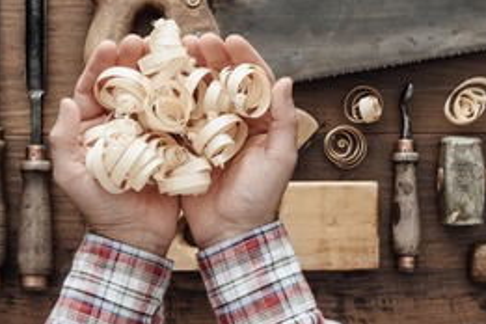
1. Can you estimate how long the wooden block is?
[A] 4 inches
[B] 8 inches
[B]
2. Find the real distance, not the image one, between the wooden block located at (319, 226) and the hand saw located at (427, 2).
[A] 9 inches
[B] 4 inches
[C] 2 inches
[A]
